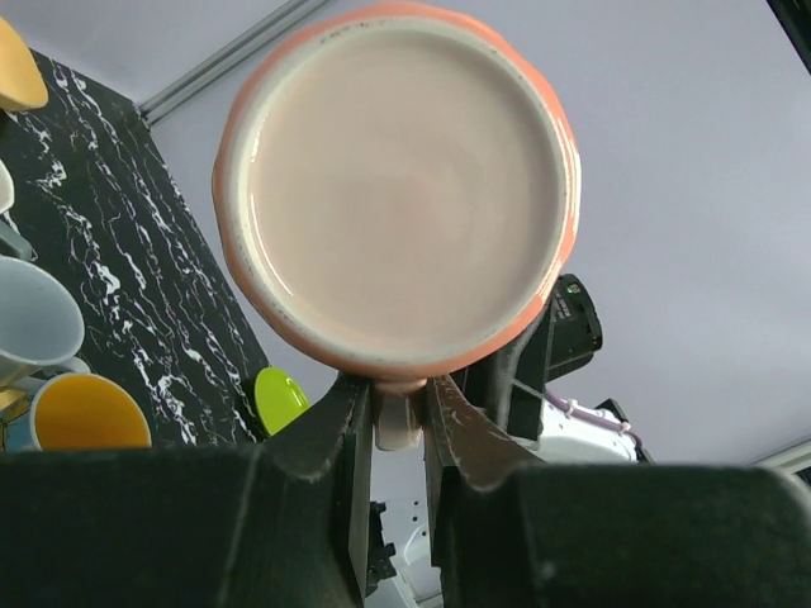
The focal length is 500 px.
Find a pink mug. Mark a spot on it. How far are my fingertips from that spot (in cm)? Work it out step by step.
Where the fingertips would meet: at (400, 372), depth ≈ 14.9 cm
Pink mug: at (395, 186), depth ≈ 10.4 cm
Ahead = object depth - fingertip depth = 10.4 - 14.9 = -4.5 cm
Right of the fingertips ≈ 0.0 cm
Down from the fingertips ≈ -4.5 cm
Distance = sqrt(ahead^2 + right^2 + down^2) = sqrt((-4.5)^2 + 0.0^2 + (-4.5)^2) = 6.4 cm
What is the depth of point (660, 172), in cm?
76.5
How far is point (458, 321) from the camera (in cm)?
10.6
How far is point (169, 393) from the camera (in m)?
0.568
